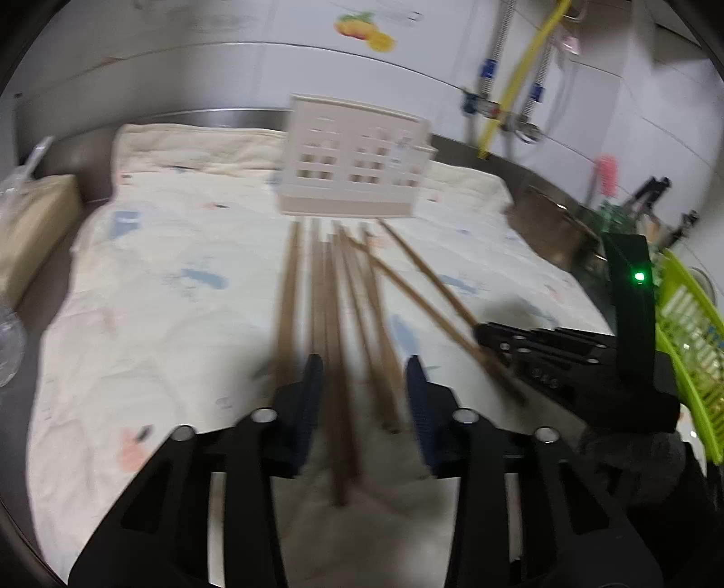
Which object, the spot at x=506, y=243 or the holder at x=353, y=163, has more distance to the camera? Answer: the spot at x=506, y=243
What depth would a depth sensor at the camera report for the chopstick at x=407, y=285, in metres? Answer: 0.260 m
does the chopsticks at x=335, y=317 sit further than 0.1 m away from the lens Answer: yes
I want to know how far the spot at x=162, y=310 is from the camera. Give it in metres. Answer: 0.173 m
Find the depth of the spot at x=172, y=312. Give it in metres. Answer: 0.175 m
